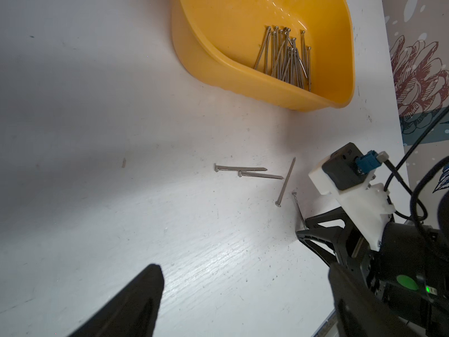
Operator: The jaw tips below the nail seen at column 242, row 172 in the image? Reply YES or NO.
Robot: YES.
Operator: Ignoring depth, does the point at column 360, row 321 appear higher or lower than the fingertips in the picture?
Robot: The point at column 360, row 321 is lower in the picture.
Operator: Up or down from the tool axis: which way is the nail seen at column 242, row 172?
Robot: The gripper should go down.
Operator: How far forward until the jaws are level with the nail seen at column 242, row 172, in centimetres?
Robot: 13.6 centimetres more.
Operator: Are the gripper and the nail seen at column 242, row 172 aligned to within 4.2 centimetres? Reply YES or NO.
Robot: YES
